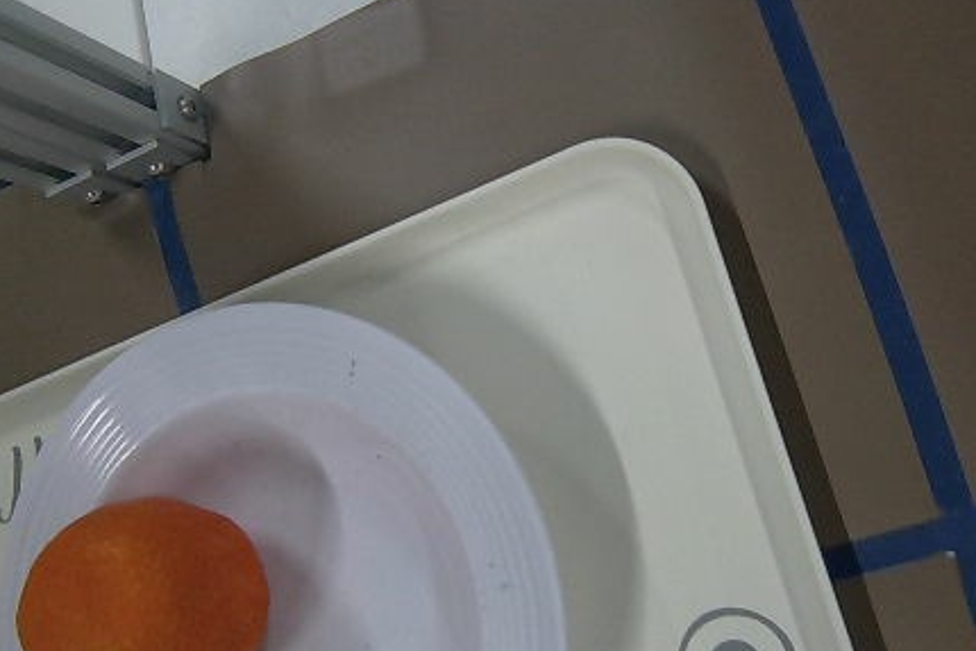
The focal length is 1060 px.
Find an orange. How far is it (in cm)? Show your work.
Position in the image: (146, 597)
Endpoints: (29, 570), (258, 646)
Span in the image = √((258 - 29)² + (646 - 570)²) = 241 px
Physical span ≈ 7.7 cm
Depth = focal length × physical span / span in the image = 1060 × 7.7 / 241 = 33.9 cm
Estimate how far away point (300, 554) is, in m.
0.375
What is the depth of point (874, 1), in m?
0.322
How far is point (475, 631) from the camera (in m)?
0.338
